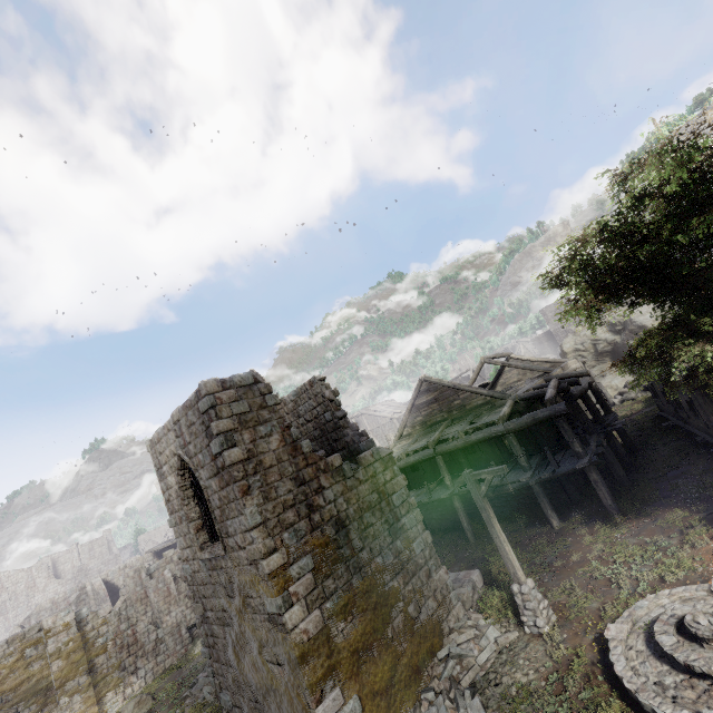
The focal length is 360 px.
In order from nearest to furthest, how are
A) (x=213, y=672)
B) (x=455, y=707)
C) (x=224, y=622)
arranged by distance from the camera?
(x=455, y=707), (x=224, y=622), (x=213, y=672)

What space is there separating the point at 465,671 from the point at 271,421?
9091 millimetres

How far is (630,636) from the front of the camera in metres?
8.41

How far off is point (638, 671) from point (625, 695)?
0.66m

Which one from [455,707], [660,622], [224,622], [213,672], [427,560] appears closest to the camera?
[660,622]

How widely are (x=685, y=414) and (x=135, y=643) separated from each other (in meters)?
33.5

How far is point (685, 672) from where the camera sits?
23.3 ft

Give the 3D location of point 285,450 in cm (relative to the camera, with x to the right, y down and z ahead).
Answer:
(-210, 279, 1056)

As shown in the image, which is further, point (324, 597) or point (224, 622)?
point (224, 622)

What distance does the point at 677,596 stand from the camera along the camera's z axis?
883 cm

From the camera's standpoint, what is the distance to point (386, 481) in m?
12.5

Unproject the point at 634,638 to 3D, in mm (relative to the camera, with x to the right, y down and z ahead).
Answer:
(6481, 6585, 8312)

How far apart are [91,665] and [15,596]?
5221 centimetres

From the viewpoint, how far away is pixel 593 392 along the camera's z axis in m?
20.2

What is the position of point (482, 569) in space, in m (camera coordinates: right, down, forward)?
(5.33, 8.99, 15.02)

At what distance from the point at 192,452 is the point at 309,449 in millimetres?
3557

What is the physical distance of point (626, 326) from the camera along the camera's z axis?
3312 cm

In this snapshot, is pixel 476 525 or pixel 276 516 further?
pixel 476 525

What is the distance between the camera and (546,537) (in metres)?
15.2

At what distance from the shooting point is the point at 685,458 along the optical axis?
15938 mm

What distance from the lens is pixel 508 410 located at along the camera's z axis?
58.3ft

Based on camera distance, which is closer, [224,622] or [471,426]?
[224,622]

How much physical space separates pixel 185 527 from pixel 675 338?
1604cm
